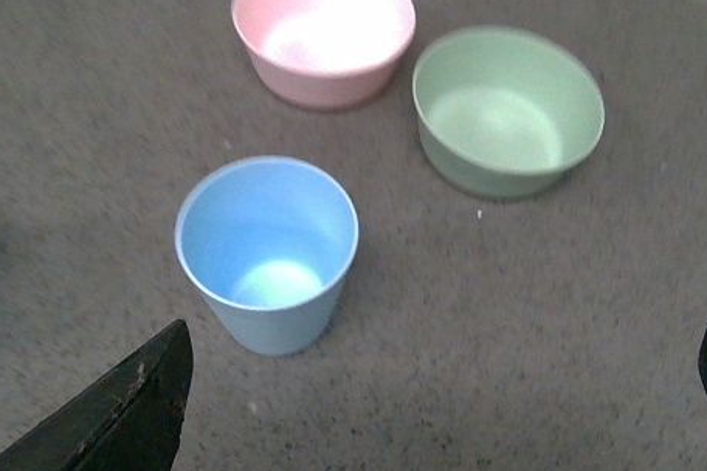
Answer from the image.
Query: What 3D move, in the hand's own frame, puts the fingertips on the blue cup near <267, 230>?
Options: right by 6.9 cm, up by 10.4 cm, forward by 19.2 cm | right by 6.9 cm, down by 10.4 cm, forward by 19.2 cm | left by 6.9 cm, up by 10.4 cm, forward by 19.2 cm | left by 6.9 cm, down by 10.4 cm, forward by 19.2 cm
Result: left by 6.9 cm, down by 10.4 cm, forward by 19.2 cm
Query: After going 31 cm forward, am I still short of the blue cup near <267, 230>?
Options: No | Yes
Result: No
